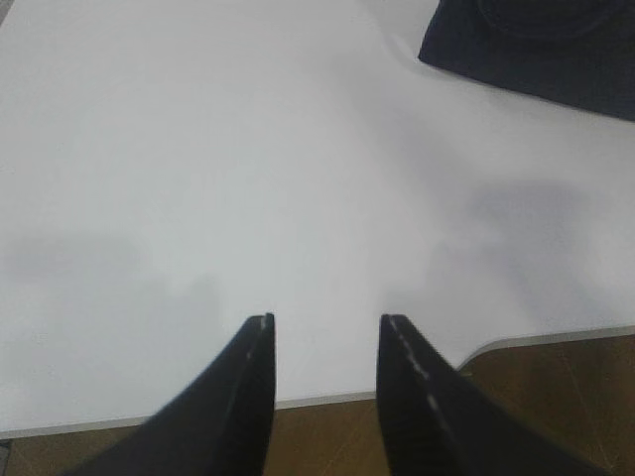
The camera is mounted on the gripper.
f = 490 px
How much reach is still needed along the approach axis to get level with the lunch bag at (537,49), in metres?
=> approximately 0.350 m
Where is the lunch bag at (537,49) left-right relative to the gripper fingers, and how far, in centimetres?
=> 18.4 cm to the right
